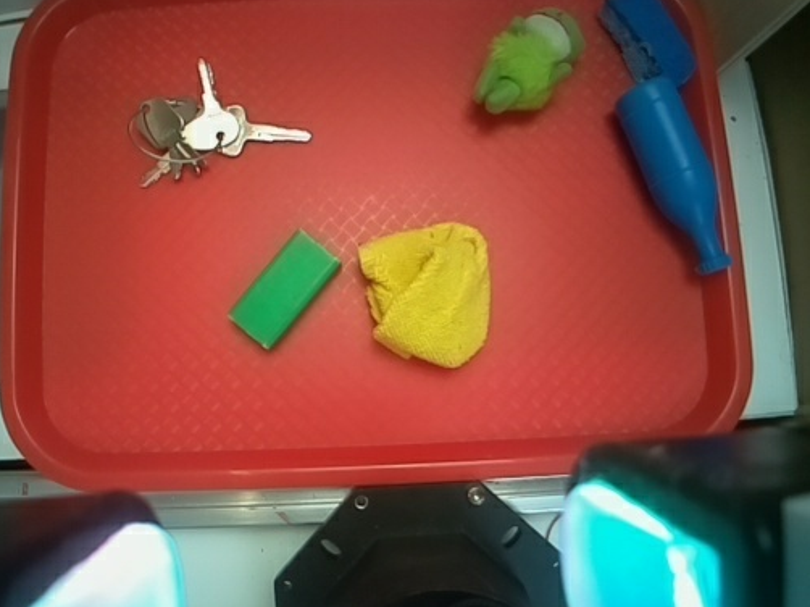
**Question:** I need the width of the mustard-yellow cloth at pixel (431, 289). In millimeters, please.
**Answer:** 66 mm.

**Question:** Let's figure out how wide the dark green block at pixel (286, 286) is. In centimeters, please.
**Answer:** 3.1 cm.

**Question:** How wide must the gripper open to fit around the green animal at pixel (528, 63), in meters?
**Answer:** 0.043 m.

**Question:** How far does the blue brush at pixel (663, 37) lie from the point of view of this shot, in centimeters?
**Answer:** 29.3 cm.

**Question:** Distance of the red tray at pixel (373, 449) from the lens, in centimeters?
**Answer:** 29.1 cm.

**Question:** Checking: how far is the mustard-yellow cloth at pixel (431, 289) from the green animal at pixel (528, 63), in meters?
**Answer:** 0.133 m.

